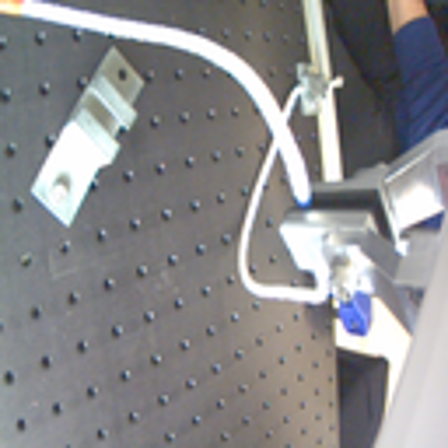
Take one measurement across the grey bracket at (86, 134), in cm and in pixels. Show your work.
Physical size ≈ 3.2 cm
Opposite edges: (69, 125), (118, 152)
Size in the image = √((118 − 69)² + (152 − 125)²) = 56 px
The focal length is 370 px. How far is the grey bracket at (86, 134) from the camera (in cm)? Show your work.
Distance from the camera = focal length × physical size ÷ size in the image = 370 × 3.2 ÷ 56 = 21.1 cm
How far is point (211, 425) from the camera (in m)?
0.30
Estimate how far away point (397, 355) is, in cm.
87.1
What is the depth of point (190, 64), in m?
0.28
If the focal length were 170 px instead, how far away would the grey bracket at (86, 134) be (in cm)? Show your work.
Distance from the camera = focal length × physical size ÷ size in the image = 170 × 3.2 ÷ 56 = 9.7 cm
